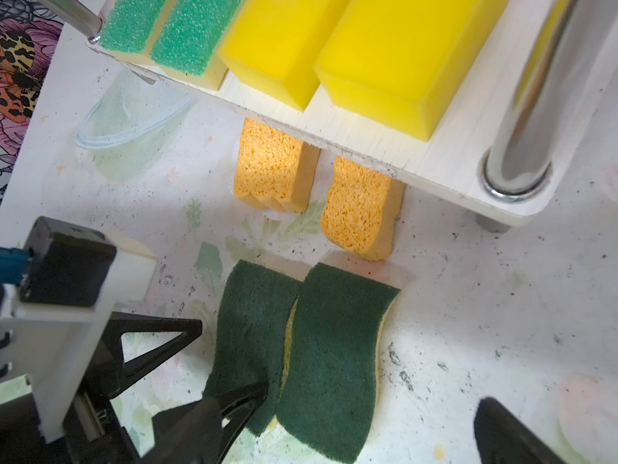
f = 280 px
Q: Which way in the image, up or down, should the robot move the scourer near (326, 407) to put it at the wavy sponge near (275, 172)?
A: Up
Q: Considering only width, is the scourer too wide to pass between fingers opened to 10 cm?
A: No
